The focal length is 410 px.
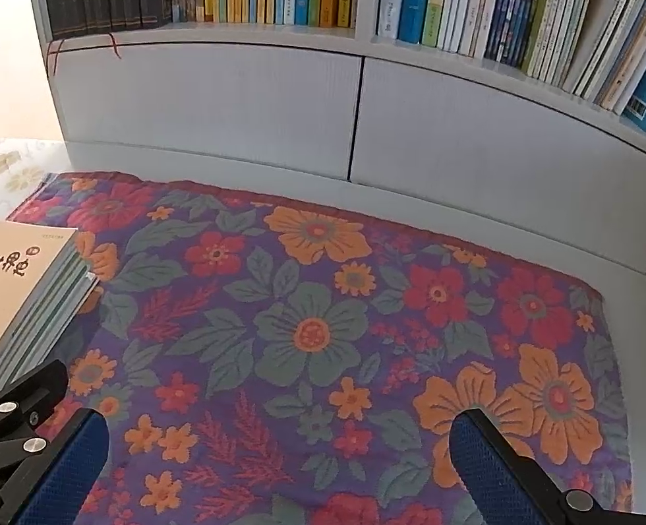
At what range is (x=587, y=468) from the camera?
262 millimetres

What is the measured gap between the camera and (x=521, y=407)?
30.4cm

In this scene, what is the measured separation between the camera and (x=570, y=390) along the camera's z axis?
319 mm

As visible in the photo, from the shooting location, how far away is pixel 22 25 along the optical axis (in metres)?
1.213

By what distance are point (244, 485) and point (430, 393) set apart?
16.1cm

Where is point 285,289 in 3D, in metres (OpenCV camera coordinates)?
(-0.035, 0.025, 0.373)

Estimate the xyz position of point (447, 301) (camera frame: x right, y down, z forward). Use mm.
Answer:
(122, 36, 381)

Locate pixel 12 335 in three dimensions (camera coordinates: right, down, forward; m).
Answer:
(-0.233, 0.051, 0.239)

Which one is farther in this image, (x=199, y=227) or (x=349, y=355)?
(x=199, y=227)

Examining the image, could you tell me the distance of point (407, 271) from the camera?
1.323ft

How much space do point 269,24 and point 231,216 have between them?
9.87 inches

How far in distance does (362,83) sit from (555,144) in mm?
242

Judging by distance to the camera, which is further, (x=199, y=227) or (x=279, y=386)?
(x=199, y=227)

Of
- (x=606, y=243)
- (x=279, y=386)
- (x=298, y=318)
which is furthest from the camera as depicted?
(x=606, y=243)

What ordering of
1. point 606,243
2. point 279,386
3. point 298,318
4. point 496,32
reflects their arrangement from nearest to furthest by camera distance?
point 279,386, point 298,318, point 496,32, point 606,243

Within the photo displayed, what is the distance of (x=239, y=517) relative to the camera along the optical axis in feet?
0.739

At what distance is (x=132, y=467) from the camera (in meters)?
0.237

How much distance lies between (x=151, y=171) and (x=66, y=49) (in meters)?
0.255

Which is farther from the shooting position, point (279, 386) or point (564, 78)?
point (564, 78)

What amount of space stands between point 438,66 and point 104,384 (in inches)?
17.95

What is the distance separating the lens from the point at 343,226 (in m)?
0.451

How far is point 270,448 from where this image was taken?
264 millimetres

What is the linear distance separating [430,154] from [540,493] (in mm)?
459
